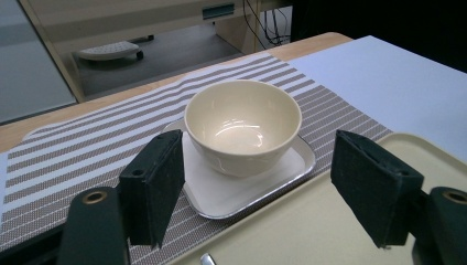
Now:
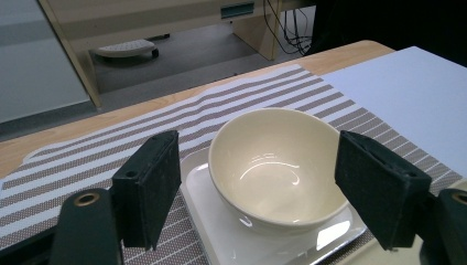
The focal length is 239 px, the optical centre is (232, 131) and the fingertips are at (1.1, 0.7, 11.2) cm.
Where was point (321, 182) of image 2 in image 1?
[278, 137]
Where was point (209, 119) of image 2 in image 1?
[188, 99]
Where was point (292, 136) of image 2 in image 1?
[255, 102]
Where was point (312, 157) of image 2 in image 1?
[272, 118]
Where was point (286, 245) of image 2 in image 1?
[251, 186]
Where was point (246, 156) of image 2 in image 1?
[217, 120]
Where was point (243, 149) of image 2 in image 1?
[215, 114]
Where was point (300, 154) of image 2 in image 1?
[263, 117]
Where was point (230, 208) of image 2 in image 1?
[207, 154]
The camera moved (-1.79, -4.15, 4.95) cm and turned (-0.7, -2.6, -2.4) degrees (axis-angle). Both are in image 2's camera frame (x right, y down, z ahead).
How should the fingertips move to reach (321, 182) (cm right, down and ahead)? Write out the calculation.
Same point in image 1: (278, 137)
Lens distortion: small
Corrected for the turn = (278, 137) rotated by (0.7, 2.6, 2.4) degrees = (289, 136)
Parallax in y = 136 - 182 = -46 px
Pixels from centre = 136 - 131 = 5 px
Depth = (focal length * move down - pixels from centre * move ahead) / parallax = (239 * (-4.15) - 5 * 4.95) / (-46) = (-991.85 - 24.75) / (-46) = -1016.6 / (-46) = 22.1 cm
Right of the camera = (x - centre x) * depth / focal length = (321 - 232) * 22.1 / 239 = 8.2 cm
Down from the camera = (y - centre y) * depth / focal length = (182 - 131) * 22.1 / 239 = 4.7 cm
Offset = (right, down, depth) - fingertips = (8.2, 4.7, 22.1) - (1.1, 0.7, 11.2) = (7.1, 4.0, 10.9) cm
Between the fingers? no
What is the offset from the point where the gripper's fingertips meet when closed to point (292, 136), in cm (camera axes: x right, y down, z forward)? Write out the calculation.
Same point in image 1: (255, 102)
Lens distortion: small
Corrected for the turn = (255, 102) rotated by (0.7, 2.6, 2.4) degrees = (267, 100)
Parallax in y = 100 - 136 = -36 px
Pixels from centre = 100 - 131 = -31 px
Depth = (focal length * move down - pixels from centre * move ahead) / parallax = (239 * (-4.15) - (-31) * 4.95) / (-36) = (-991.85 - (-153.45)) / (-36) = -838.4 / (-36) = 23.3 cm
Right of the camera = (x - centre x) * depth / focal length = (292 - 232) * 23.3 / 239 = 5.8 cm
Down from the camera = (y - centre y) * depth / focal length = (136 - 131) * 23.3 / 239 = 0.5 cm
Offset = (right, down, depth) - fingertips = (5.8, 0.5, 23.3) - (1.1, 0.7, 11.2) = (4.7, -0.2, 12.1) cm
Between the fingers? no
